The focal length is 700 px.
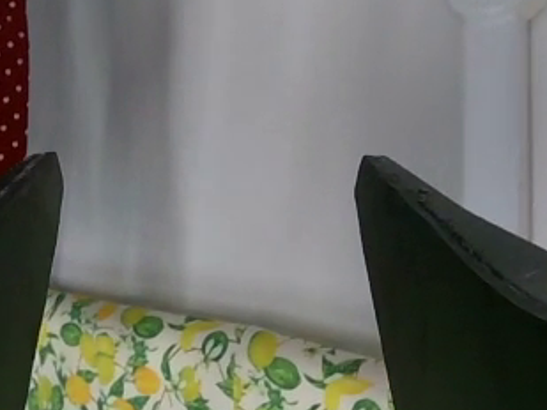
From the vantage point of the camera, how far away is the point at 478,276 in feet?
0.299

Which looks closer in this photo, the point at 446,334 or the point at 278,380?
the point at 446,334

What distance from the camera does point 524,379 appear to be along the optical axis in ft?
0.267

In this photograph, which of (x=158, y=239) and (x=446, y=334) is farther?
(x=158, y=239)

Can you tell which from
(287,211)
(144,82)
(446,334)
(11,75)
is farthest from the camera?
(144,82)

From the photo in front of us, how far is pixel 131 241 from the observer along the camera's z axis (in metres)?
0.514

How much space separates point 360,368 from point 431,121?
14.8cm

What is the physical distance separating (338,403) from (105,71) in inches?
12.39

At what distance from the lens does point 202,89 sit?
49.7 centimetres

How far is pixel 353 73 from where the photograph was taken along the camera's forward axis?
442mm

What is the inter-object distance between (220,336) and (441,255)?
35.2 cm

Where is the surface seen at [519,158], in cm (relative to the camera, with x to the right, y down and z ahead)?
(12.8, -2.5, 37.5)

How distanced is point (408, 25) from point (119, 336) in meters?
0.278

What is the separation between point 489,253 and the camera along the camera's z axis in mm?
98

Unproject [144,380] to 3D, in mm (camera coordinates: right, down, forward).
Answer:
(-87, 117, 468)

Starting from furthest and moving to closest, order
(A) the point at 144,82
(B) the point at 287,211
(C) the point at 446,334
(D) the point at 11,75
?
(A) the point at 144,82, (B) the point at 287,211, (D) the point at 11,75, (C) the point at 446,334

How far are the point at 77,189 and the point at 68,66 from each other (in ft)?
0.357

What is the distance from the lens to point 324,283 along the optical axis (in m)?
0.437

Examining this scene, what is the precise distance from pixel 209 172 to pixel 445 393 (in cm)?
39.1

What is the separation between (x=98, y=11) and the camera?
559mm

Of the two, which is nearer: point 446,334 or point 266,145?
point 446,334

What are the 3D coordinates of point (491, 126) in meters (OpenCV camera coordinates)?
(0.116, -0.043, 0.382)

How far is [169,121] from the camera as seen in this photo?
51.0 centimetres
